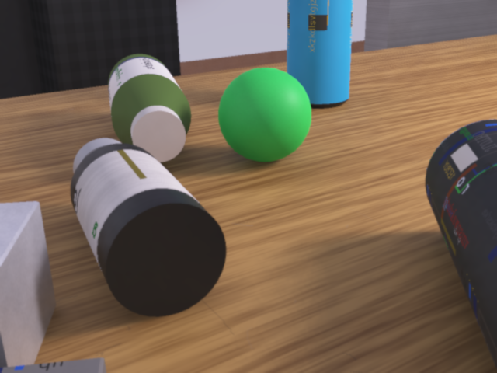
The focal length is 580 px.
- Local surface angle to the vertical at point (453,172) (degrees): 33
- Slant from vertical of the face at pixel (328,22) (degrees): 0
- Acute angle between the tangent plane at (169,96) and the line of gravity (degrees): 50
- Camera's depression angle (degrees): 21
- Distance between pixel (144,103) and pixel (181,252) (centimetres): 16
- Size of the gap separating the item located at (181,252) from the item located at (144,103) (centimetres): 3
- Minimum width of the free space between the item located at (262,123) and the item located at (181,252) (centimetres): 7
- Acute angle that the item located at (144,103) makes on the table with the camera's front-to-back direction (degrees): 13
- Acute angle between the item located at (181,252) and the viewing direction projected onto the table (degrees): 24
